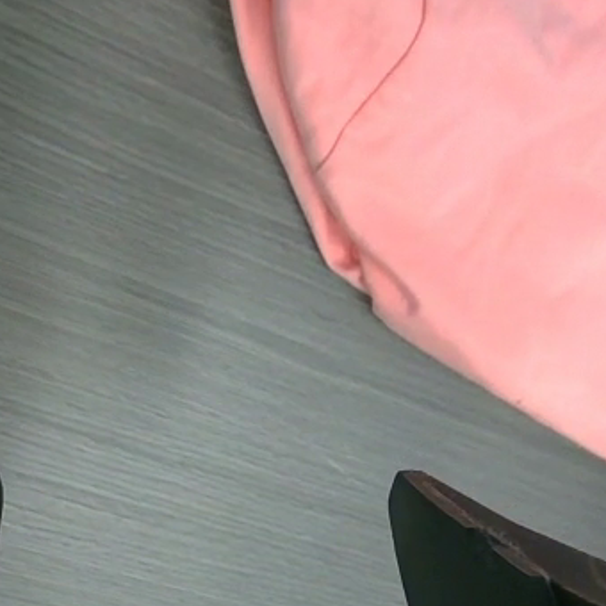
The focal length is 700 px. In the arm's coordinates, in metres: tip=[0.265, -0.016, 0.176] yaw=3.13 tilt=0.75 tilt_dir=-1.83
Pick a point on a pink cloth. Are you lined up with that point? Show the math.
Pink cloth: at (533, 150)
Where the gripper would land, going straight down: (121, 379)
Error right in the image ≈ 0.183 m
Error up in the image ≈ 0.101 m
Image right, in the arm's axes = (cos(yaw), sin(yaw)) = (cos(3.13), sin(3.13)) = (-1.000, 0.012)
Image up, in the arm's axes = (-sin(yaw), cos(yaw)) = (-0.012, -1.000)
Move = error right × image right + error up × image up = 0.183 × (-1.000, 0.012) + 0.101 × (-0.012, -1.000) = (-0.184, -0.099) m
Target = tip + move = (0.265, -0.016) + (-0.184, -0.099) = (0.081, -0.115) m
Length of the move = √((-0.184)² + (-0.099)²) = 0.209 m
Lined up (within 0.02 m)? 0.209 ≥ 0.02, so no
